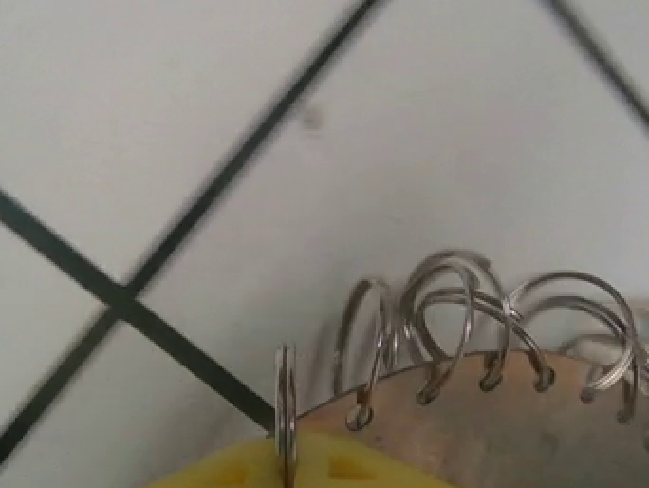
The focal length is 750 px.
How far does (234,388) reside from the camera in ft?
0.427

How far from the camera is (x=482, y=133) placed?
0.147m

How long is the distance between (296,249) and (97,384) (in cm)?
4.1

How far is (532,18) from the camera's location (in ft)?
0.492

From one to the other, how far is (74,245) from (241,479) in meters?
0.053

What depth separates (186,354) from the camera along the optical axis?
0.413 ft

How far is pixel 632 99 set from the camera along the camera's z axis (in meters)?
0.164

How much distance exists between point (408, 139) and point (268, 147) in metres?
0.028

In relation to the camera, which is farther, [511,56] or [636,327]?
[636,327]

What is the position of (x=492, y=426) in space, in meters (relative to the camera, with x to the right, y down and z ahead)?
(0.029, 0.031, 0.134)

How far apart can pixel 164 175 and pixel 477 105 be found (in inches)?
2.49

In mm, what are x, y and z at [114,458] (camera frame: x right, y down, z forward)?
(-34, 35, 122)

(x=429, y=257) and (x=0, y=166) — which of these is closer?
(x=0, y=166)

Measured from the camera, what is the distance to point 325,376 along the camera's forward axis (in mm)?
137

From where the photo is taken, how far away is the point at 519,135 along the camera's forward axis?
151 millimetres

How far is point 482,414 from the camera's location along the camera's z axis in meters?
0.133

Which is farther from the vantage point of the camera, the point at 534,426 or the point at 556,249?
the point at 556,249
